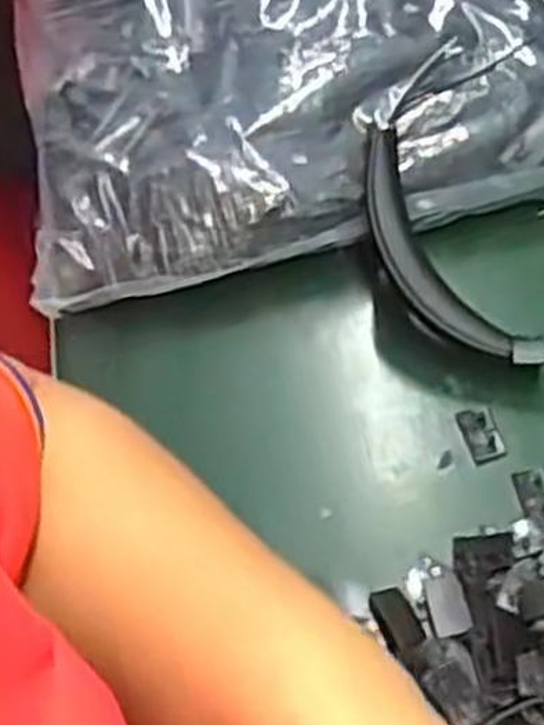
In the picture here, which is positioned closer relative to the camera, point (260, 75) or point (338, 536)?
point (338, 536)

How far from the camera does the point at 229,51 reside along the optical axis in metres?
0.484

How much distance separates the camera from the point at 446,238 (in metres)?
0.514

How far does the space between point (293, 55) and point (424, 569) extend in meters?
0.236

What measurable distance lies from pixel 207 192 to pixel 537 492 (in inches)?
7.79

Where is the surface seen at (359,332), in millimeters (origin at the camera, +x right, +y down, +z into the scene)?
(42, -14, 496)

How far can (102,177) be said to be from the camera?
1.576ft

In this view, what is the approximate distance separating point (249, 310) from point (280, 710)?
0.291 m

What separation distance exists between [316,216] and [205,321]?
8.1cm

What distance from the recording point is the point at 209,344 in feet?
1.665

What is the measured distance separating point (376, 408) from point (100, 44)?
214mm

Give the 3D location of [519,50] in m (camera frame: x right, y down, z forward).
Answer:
(0.115, -0.144, 0.480)

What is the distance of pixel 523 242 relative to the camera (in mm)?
512

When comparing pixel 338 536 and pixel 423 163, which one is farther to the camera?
pixel 423 163

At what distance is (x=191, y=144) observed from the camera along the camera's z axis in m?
0.471

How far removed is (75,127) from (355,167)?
5.10 inches

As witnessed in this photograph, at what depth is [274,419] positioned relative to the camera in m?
0.468

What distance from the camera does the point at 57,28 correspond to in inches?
20.52

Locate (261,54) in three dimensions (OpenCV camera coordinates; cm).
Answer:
(-0.4, -13.8, 48.0)

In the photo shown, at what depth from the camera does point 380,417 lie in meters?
0.461
